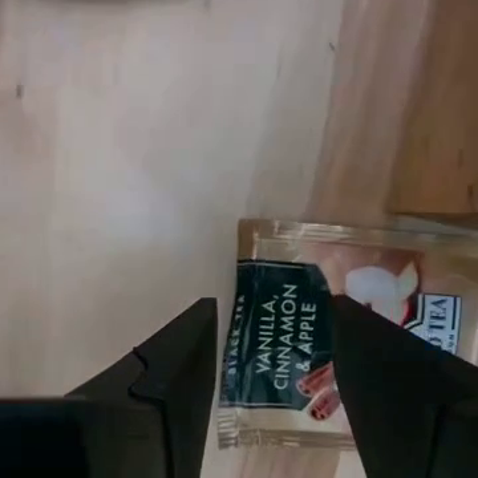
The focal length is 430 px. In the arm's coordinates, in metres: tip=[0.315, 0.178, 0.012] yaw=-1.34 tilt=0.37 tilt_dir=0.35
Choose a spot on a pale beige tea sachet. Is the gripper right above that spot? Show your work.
Pale beige tea sachet: pixel (276, 332)
Going straight down, the gripper lands at: (274, 310)
Error right in the picture ≈ 0.001 m
Error up in the picture ≈ -0.006 m
Picture right, in the arm's axes = (cos(yaw), sin(yaw)) = (cos(-1.34), sin(-1.34)) = (0.229, -0.973)
Picture up, in the arm's axes = (-sin(yaw), cos(yaw)) = (0.973, 0.229)
Move = error right × picture right + error up × picture up = 0.001 × (0.229, -0.973) + (-0.006) × (0.973, 0.229) = (-0.006, -0.002) m
Target = tip + move = (0.315, 0.178) + (-0.006, -0.002) = (0.309, 0.176) m
Distance to move = √((-0.006)² + (-0.002)²) = 0.006 m
Lined up (within 0.02 m)? 0.006 < 0.02, so yes
